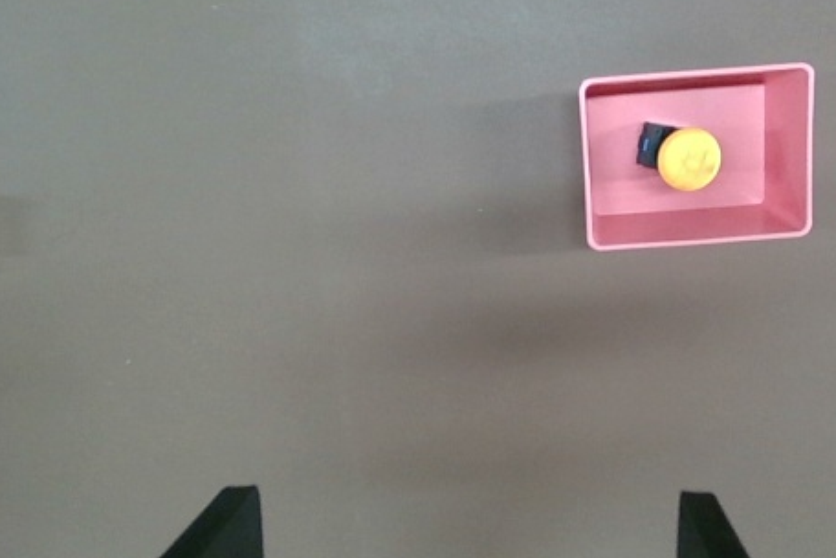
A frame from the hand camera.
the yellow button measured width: 3.9 cm.
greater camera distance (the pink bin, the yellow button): The pink bin.
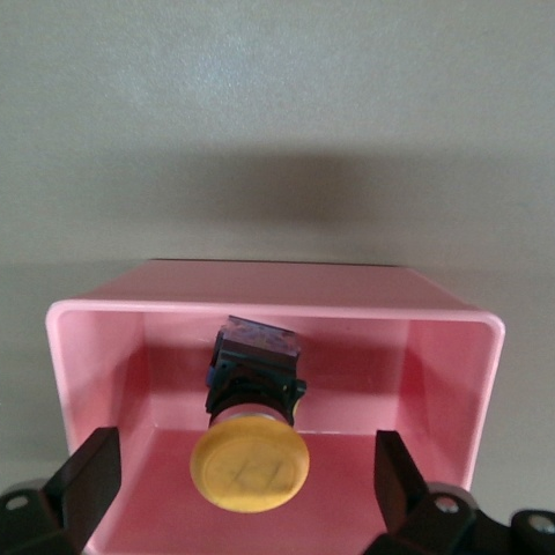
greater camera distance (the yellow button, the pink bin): The pink bin.
